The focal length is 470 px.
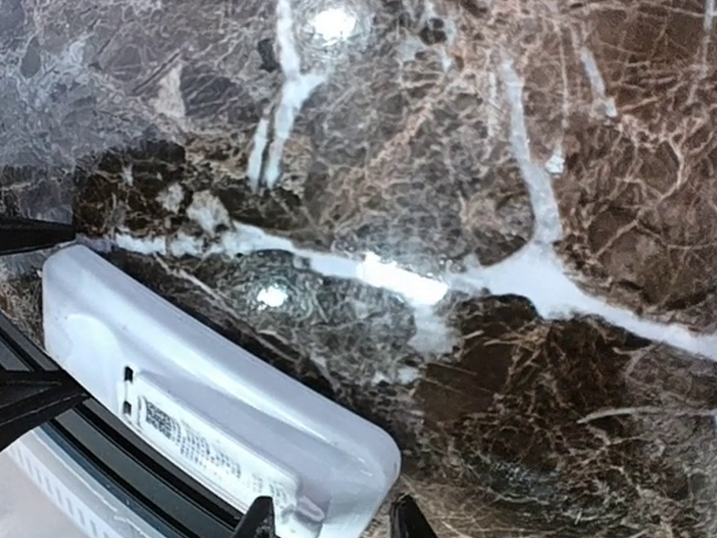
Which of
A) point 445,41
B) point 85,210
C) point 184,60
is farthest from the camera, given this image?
point 85,210

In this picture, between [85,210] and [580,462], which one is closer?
[580,462]

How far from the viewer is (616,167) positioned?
0.08 m

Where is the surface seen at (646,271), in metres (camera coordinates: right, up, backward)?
(0.058, 0.000, -0.082)

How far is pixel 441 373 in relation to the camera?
4.15 inches

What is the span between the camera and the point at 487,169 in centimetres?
9.0

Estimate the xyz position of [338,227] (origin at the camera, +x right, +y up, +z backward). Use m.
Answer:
(-0.005, 0.009, -0.107)

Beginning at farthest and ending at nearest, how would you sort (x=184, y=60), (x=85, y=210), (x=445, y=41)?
1. (x=85, y=210)
2. (x=184, y=60)
3. (x=445, y=41)

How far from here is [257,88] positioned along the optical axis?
0.345ft

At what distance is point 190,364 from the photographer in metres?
0.11

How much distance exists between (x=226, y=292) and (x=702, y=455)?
129 mm

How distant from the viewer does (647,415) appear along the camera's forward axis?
88 millimetres

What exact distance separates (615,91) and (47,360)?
0.765 ft

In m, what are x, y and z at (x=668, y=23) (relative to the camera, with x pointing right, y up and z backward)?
(0.060, 0.047, -0.068)

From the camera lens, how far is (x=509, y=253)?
0.304 ft

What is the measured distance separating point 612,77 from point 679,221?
30 millimetres

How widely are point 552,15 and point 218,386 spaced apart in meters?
0.11

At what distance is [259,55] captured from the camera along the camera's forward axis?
0.338ft

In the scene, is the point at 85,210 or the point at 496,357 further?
the point at 85,210

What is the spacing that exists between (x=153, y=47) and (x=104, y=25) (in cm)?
2.7

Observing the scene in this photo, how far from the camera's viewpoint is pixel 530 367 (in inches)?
3.81

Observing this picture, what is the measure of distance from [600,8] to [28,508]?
1.372ft
